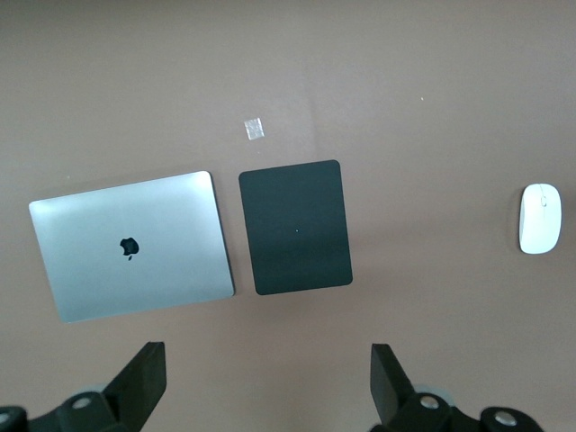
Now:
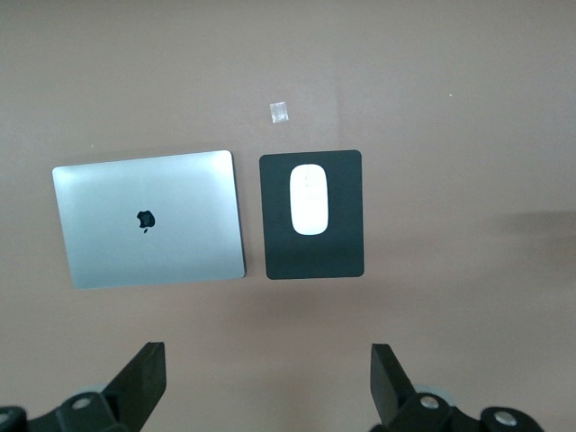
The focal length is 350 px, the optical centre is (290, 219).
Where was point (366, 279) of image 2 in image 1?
[356, 284]
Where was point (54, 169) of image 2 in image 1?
[31, 204]
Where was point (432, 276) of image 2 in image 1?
[420, 278]
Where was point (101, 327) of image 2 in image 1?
[93, 359]
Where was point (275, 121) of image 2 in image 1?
[251, 137]
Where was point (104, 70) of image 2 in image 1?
[74, 100]
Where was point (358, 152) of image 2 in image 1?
[336, 162]
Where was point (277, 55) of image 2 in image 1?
[247, 72]
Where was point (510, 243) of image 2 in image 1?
[493, 238]
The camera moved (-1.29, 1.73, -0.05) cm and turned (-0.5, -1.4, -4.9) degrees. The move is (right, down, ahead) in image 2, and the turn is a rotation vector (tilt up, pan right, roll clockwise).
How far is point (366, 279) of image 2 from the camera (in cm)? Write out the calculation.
In image 1: (356, 284)
Lens distortion: small
With the camera's turn undone = (356, 284) rotated by (0.5, 1.4, 4.9) degrees = (359, 287)
Parallax in y = 287 − 279 = 8 px, too small to triangulate
Estimated depth ≈ 58.1 cm
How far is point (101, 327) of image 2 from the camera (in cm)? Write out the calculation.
In image 1: (93, 359)
Lens distortion: small
With the camera's turn undone = (93, 359) rotated by (0.5, 1.4, 4.9) degrees = (94, 337)
Parallax in y = 337 − 327 = 10 px
Pixels from centre = 337 − 219 = 118 px
Depth = (focal length × move down − pixels from centre × move ahead) / parallax = (350 × 1.73 − 118 × (-0.05)) / 10 = (605.5 − (-5.9)) / 10 = 611.4 / 10 = 61.1 cm
